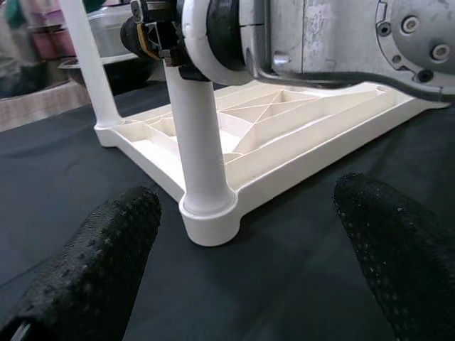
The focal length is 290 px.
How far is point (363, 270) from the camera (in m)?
0.087
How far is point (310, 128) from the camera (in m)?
0.367
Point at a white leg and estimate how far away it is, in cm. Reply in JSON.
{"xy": [108, 117], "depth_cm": 48.3}
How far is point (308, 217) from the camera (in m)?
0.275
